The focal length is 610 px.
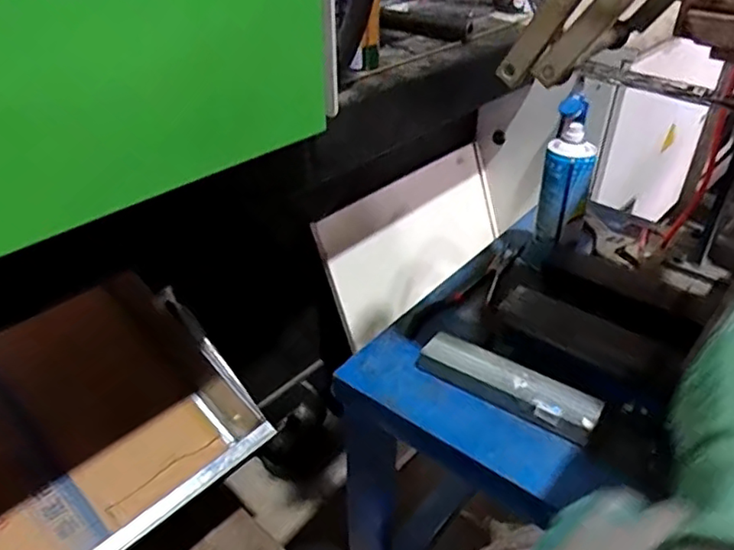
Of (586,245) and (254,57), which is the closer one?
(254,57)

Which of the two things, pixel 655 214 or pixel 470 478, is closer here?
pixel 470 478

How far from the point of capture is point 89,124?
650 mm

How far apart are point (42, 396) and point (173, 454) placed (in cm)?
23.5

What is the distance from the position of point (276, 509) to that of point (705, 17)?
1222 mm

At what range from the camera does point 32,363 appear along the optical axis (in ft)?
3.311

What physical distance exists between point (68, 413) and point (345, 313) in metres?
0.543

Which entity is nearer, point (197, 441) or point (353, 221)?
point (197, 441)

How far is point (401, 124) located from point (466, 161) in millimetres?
406

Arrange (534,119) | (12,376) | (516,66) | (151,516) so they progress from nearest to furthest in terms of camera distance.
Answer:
(516,66), (151,516), (12,376), (534,119)

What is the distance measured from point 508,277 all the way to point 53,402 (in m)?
0.796

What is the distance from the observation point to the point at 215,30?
0.686 m

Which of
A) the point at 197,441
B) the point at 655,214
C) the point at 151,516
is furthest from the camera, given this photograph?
the point at 655,214

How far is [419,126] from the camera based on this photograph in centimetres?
119.0

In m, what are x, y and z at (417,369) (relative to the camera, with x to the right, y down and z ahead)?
(0.058, 0.109, 0.703)

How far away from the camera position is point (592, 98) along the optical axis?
4.212ft

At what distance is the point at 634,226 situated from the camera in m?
0.966

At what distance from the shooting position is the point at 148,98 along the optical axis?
68.4 centimetres

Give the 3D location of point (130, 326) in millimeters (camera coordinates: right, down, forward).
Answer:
(-417, 91, 1103)

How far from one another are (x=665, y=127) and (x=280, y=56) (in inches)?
47.08

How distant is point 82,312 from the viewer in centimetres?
102.6

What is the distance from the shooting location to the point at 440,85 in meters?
1.138

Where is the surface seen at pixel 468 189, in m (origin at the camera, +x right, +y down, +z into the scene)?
(0.252, -0.213, 1.505)
